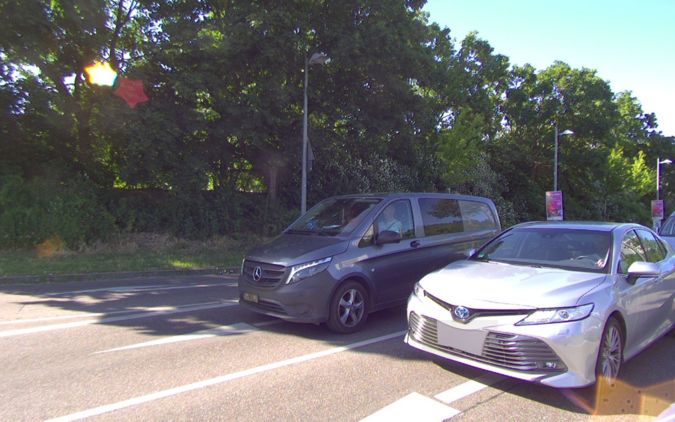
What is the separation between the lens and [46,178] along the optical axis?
1429 cm

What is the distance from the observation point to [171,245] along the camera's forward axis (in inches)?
516

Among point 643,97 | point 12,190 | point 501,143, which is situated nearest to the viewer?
point 12,190

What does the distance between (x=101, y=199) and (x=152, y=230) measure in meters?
1.96

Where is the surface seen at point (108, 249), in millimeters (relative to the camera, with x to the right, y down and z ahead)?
(-6521, 1068, 11967)

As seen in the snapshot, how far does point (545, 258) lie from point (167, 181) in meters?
11.0

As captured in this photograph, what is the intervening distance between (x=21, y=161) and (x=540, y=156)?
28257 mm

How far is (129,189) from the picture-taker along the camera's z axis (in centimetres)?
1601

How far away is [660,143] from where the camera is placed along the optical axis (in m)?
49.7

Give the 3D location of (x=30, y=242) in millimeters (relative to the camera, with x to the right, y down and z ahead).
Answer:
(-8292, 823, 11228)

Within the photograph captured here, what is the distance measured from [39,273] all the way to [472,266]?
9194mm

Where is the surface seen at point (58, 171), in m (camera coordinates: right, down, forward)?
(-9.15, -1.24, 13.71)

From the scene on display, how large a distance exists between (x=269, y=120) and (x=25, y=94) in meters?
6.65

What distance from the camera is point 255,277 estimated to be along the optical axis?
19.5ft

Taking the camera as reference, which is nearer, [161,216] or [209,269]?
[209,269]

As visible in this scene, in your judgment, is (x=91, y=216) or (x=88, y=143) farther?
(x=88, y=143)

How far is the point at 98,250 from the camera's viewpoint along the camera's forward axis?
11.9 meters

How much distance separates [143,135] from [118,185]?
283 inches

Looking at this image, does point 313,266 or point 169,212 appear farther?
point 169,212

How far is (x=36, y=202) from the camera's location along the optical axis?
1209 cm

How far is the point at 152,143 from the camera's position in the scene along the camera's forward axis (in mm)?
11651

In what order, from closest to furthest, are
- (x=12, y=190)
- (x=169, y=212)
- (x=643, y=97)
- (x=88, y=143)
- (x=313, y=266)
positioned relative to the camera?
(x=313, y=266), (x=12, y=190), (x=169, y=212), (x=88, y=143), (x=643, y=97)

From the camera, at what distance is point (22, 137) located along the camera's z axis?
14.7 metres
